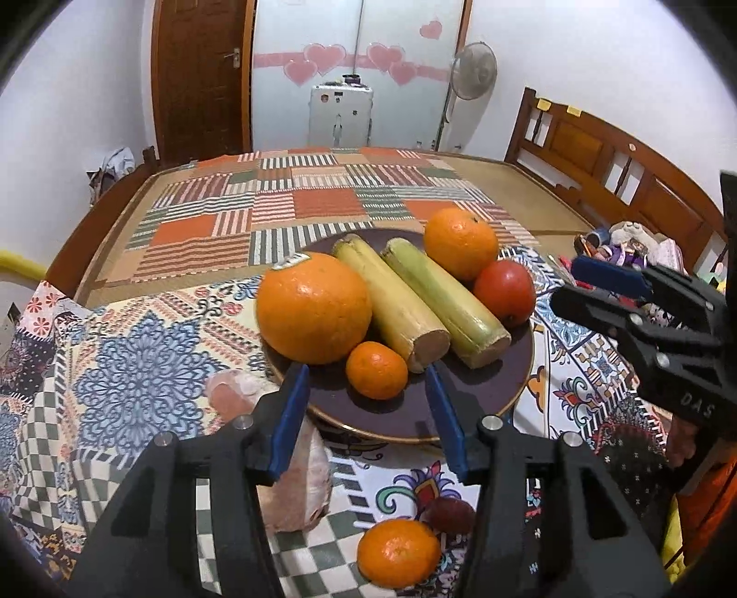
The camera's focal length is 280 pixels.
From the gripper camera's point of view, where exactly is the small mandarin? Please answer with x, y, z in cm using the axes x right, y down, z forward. (0.4, 3.7, 13.8)
